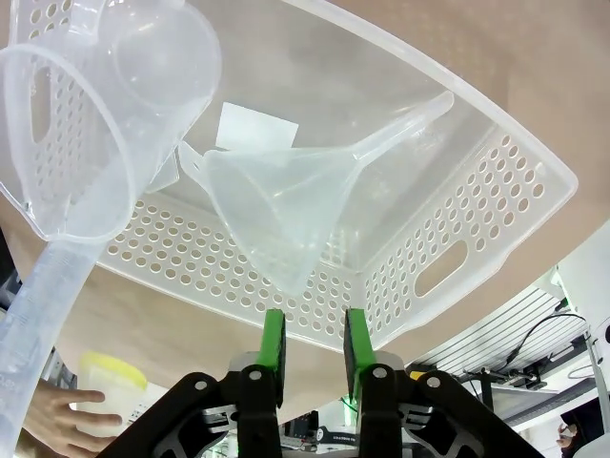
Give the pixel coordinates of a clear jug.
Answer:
[106,124]

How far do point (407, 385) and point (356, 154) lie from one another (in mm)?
160

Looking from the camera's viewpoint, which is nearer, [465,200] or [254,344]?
[465,200]

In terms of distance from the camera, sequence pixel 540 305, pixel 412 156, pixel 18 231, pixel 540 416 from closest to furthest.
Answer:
pixel 412 156 < pixel 18 231 < pixel 540 305 < pixel 540 416

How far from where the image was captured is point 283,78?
0.193m

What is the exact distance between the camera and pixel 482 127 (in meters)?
0.197

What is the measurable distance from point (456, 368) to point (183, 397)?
0.830 metres

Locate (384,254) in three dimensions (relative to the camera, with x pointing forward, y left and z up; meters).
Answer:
(0.286, -0.066, -0.016)

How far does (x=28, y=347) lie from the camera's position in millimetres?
122

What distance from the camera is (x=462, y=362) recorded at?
0.732m

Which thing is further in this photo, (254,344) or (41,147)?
(254,344)

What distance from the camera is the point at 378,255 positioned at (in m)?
0.290

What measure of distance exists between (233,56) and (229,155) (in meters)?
0.071

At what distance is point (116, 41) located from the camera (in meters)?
0.178

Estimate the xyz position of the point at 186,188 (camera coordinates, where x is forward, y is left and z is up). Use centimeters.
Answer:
(26.3, 9.6, 3.7)

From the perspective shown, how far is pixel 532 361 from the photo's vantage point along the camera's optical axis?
71.5 centimetres

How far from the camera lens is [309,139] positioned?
0.222 metres

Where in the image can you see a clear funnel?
[286,209]

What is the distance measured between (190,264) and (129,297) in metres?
0.213
